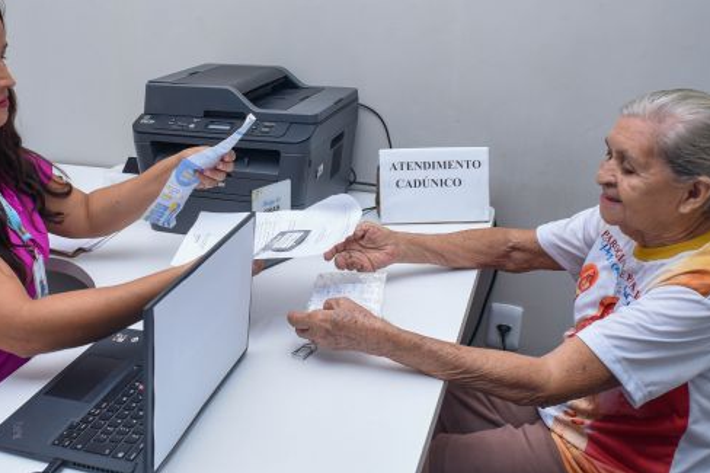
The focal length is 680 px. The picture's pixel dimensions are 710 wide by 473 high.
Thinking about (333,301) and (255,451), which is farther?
(333,301)

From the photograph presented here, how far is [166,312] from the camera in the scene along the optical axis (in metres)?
0.80

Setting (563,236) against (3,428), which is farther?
(563,236)

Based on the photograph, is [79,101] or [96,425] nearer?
[96,425]

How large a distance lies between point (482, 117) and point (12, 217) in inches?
48.1

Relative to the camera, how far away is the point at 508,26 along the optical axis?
179 centimetres

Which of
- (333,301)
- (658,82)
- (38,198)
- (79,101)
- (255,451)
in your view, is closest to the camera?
(255,451)

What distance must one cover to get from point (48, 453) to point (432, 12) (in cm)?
141

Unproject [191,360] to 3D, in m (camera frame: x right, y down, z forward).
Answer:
(-0.22, 0.17, 0.92)

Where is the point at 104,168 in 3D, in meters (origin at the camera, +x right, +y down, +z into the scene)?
(-0.85, -0.23, 2.25)

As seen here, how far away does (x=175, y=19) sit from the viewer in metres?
2.01

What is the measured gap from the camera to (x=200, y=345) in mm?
938

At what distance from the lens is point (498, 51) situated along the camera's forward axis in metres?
1.81

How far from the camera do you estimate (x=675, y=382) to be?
111 centimetres

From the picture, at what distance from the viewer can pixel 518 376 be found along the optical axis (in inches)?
44.2

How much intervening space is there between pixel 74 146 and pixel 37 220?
3.25 ft

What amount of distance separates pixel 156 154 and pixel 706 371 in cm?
129

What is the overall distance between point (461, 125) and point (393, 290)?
68 cm

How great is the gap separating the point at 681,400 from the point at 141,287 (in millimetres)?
889

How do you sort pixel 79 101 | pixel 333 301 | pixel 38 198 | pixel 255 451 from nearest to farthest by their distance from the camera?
1. pixel 255 451
2. pixel 333 301
3. pixel 38 198
4. pixel 79 101

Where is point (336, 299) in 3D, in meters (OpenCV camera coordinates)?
(-0.03, 0.11, 1.19)

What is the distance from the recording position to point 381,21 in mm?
1860

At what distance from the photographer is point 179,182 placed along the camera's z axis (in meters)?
1.45
